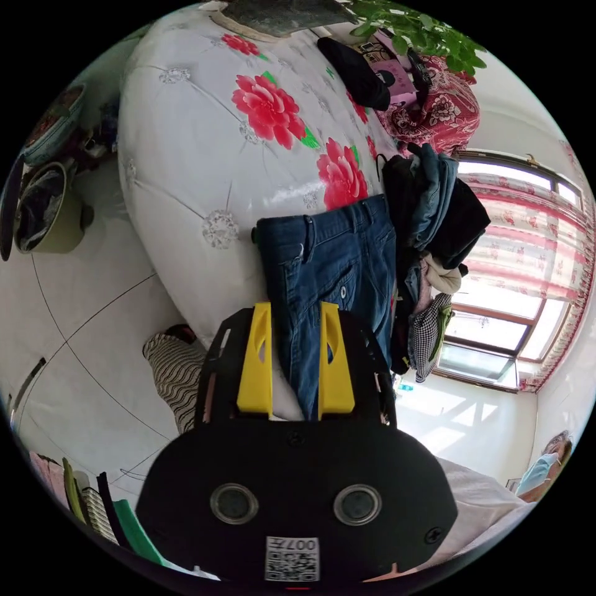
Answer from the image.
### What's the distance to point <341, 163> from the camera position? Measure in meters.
The camera is 0.269 meters from point <341, 163>.

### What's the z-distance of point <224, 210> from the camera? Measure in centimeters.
About 13.7 centimeters from the camera.

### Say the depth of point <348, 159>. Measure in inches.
It's roughly 11.3 inches from the lens.

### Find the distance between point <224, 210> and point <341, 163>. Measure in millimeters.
272 millimeters or so.

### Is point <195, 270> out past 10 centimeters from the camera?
yes

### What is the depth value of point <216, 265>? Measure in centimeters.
Maybe 14.5 centimeters.

